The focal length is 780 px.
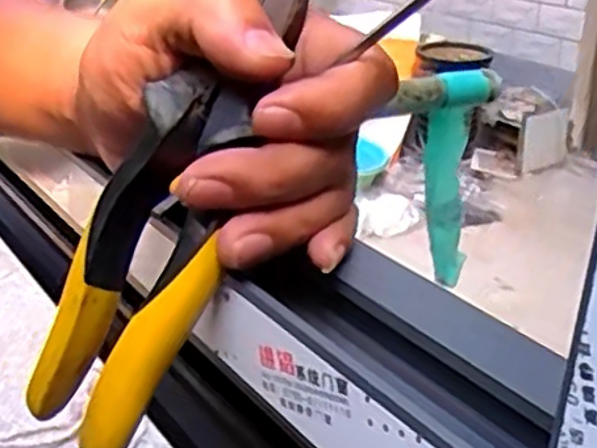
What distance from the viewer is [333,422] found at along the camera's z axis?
238 millimetres

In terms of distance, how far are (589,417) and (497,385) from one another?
72mm

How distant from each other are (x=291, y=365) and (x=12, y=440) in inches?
80.70

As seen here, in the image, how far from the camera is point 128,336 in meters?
0.27

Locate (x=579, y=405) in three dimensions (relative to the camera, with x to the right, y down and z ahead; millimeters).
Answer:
(57, 37, 163)

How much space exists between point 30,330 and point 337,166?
2.49 m

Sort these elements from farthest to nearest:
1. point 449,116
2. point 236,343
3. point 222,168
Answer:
point 449,116 → point 236,343 → point 222,168

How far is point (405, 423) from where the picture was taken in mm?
211

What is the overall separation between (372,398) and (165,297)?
0.08 m

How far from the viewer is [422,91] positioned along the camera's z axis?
3.774 ft

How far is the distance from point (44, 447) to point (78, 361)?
1946 mm

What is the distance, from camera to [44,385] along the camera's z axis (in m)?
0.28

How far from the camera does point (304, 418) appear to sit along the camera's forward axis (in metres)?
0.25

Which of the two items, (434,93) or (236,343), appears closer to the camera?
(236,343)

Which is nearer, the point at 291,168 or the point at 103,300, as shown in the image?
the point at 291,168

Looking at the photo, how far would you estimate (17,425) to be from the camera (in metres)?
2.15

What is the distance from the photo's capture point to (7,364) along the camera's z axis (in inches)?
93.84

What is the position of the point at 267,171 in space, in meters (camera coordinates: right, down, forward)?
(-0.010, -0.017, 0.255)

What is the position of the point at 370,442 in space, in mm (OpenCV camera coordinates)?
(20, 61, 224)

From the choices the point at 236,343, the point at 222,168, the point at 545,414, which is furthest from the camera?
the point at 236,343

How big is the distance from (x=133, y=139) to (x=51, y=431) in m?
1.99

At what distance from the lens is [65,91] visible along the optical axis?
34.9 cm

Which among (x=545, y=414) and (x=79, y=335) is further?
(x=79, y=335)
